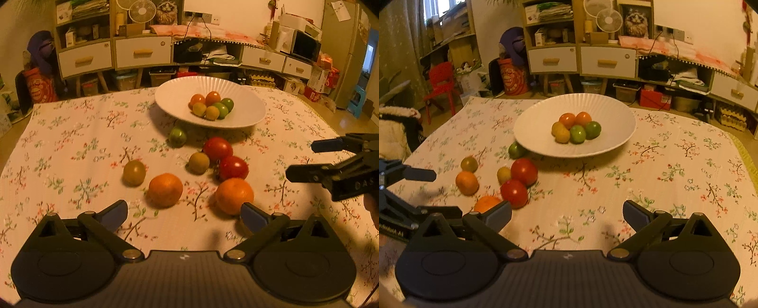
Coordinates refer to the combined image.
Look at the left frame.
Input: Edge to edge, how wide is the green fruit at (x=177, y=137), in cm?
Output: 2.6 cm
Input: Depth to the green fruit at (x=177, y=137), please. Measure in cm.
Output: 25.5 cm
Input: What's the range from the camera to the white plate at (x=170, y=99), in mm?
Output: 320 mm
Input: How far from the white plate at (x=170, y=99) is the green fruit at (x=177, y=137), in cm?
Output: 10.6 cm
